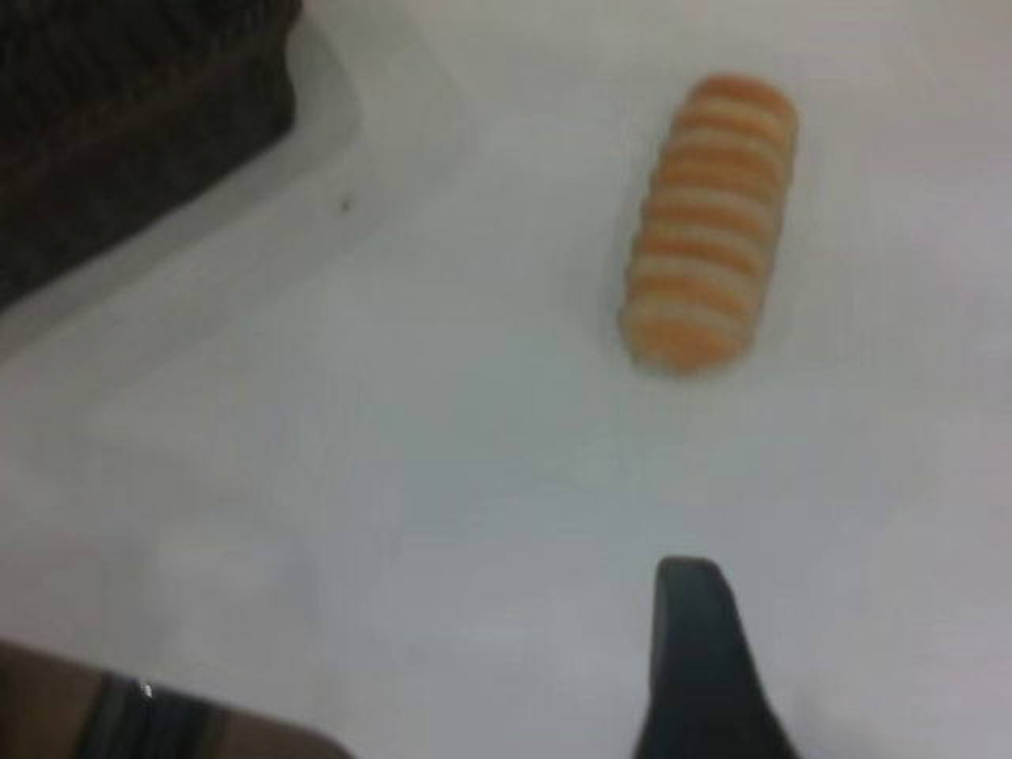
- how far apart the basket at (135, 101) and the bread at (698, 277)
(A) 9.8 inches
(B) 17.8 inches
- (A) 9.8 inches
